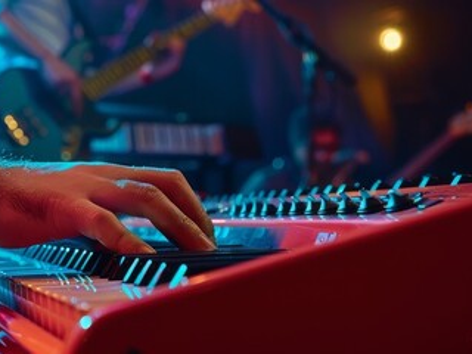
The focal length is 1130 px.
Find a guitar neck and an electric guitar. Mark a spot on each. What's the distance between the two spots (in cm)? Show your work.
Guitar neck: pixel (142, 56), depth ~ 356.1 cm
Electric guitar: pixel (456, 132), depth ~ 352.0 cm
Gap across the image ~ 100.8 cm
Depth gap = 356.1 - 352.0 = 4.1 cm
Distance = sqrt(gap across the image**2 + depth gap**2) = sqrt(100.8**2 + 4.1**2) = 100.9 cm
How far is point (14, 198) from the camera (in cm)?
152.0
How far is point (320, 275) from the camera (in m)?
1.298
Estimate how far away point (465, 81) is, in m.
3.498
